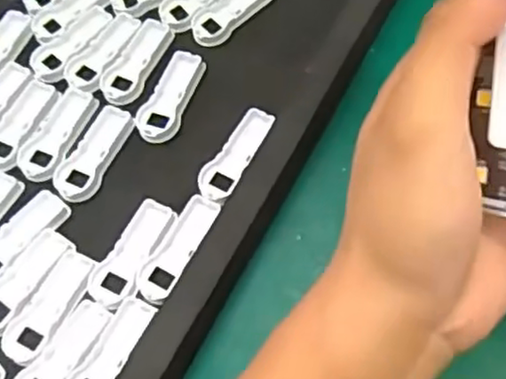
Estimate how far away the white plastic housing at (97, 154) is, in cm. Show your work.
Edges: (129, 113), (62, 198)
Actual size ≈ 5.9 cm
Size in pixels = √((129 - 62)² + (198 - 113)²) = 108 px
Focal length ≈ 670 px
Distance = focal length × actual size / size in pixels = 670 × 5.9 / 108 = 36.6 cm
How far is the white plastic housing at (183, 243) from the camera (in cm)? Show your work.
Edges: (207, 199), (145, 300)
Actual size ≈ 6.0 cm
Size in pixels = √((207 - 145)² + (300 - 199)²) = 119 px
Distance = focal length × actual size / size in pixels = 670 × 6.0 / 119 = 33.8 cm
